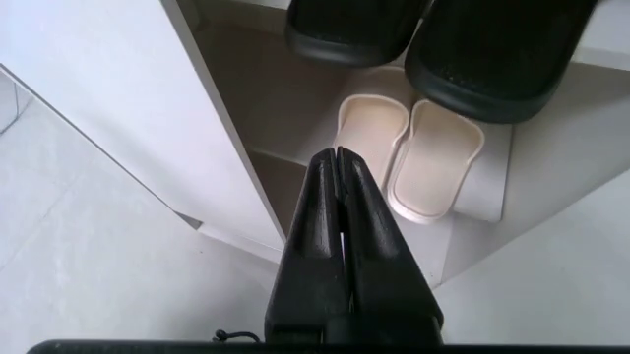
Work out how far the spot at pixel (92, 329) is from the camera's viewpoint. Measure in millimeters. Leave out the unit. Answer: 704
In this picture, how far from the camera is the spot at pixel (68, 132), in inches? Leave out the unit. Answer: 40.9
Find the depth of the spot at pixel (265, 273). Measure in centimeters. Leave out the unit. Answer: 71.1
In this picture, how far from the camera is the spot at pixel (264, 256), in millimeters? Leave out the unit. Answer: 719
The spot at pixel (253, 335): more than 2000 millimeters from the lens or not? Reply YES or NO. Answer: NO.
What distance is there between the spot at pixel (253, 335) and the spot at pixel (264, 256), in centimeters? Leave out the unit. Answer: 16.2
